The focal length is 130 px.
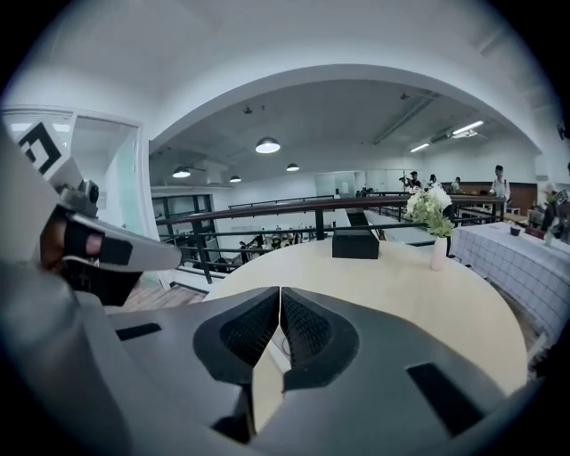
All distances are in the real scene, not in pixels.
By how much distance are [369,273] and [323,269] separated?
0.544 feet

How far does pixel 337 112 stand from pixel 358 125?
113.9 centimetres

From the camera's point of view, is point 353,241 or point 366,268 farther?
point 353,241

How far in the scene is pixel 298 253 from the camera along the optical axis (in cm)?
65.6

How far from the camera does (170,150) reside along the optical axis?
10.647ft

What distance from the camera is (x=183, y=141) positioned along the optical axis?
3.065 meters

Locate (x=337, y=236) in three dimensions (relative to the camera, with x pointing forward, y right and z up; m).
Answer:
(0.614, 0.262, -0.057)

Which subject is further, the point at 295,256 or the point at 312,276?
the point at 295,256

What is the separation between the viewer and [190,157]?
404.1 cm

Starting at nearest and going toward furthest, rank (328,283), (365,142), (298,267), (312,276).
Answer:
1. (328,283)
2. (312,276)
3. (298,267)
4. (365,142)

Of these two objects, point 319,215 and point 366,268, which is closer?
point 366,268

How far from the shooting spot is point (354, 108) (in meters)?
2.681

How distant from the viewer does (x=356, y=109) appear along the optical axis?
9.012 feet

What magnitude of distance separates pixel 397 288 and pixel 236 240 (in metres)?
7.245

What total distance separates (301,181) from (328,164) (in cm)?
140.3

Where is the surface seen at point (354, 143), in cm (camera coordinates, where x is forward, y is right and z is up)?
(469.5, 293.0, 333.4)

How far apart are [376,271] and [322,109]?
4.087 meters

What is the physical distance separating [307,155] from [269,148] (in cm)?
335.1

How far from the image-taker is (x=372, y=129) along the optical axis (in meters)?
3.638

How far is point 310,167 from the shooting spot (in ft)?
18.273

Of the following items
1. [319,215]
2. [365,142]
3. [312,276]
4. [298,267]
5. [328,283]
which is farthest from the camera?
[365,142]

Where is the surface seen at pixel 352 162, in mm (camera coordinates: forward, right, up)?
(5116, 2972, 2665)

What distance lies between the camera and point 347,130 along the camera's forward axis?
12.827ft
